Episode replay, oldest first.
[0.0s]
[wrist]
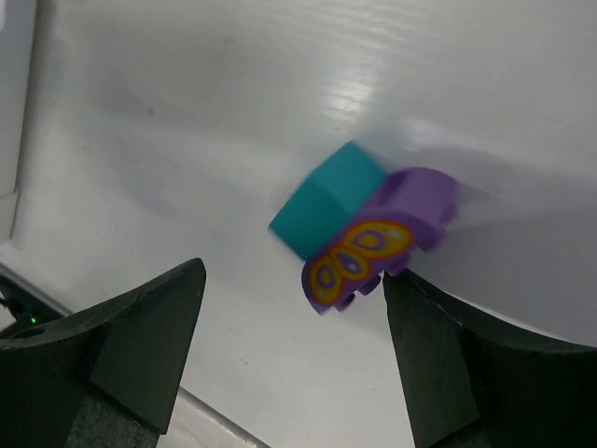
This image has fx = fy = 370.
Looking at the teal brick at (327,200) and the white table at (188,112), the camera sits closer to the teal brick.
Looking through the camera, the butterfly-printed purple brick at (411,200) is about 11.0 cm away.
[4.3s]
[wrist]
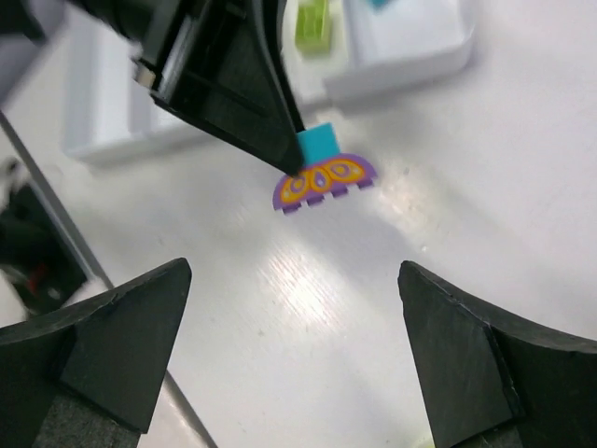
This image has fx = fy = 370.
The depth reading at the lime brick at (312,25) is 36.7 cm.
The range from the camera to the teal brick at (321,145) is 20.3 cm.
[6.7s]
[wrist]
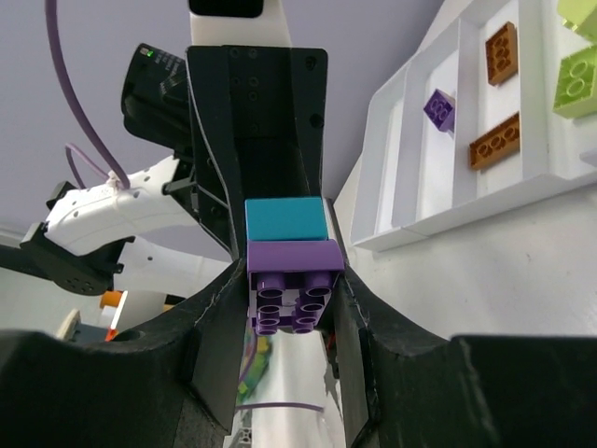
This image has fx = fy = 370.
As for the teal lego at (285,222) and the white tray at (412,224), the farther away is the white tray.
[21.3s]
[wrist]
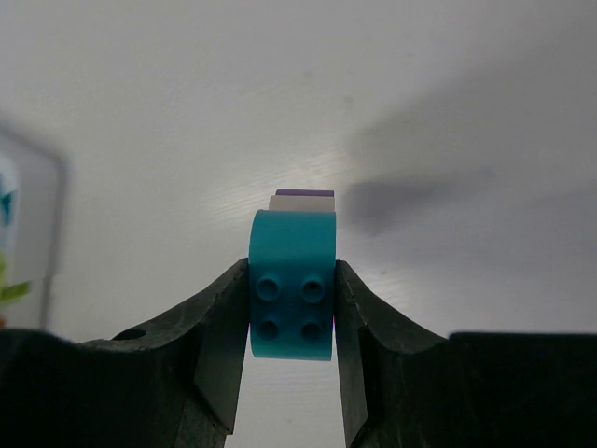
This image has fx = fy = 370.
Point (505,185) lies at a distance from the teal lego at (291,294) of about 16.0 cm.
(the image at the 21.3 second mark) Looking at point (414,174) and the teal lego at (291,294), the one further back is point (414,174).
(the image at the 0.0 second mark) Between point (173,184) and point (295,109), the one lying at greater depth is point (173,184).
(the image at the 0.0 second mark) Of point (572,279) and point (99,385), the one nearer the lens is point (99,385).
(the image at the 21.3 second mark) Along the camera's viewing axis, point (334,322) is 13.6 cm out.
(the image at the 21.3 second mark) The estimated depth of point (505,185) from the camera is 22.1 cm.
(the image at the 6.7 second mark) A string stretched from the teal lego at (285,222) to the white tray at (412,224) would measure 30.5 cm.
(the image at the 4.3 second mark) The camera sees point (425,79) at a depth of 34.1 cm.
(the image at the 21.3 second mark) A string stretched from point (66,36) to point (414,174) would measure 32.9 cm.
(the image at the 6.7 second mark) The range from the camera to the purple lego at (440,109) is 45.3 cm.
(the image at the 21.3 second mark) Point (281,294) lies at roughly 13.6 cm from the camera.
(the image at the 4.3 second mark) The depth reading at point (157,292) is 11.9 cm.
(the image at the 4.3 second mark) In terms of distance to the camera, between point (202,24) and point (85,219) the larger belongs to point (85,219).
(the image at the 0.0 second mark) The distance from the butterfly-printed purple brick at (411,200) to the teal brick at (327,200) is 2.6 cm.
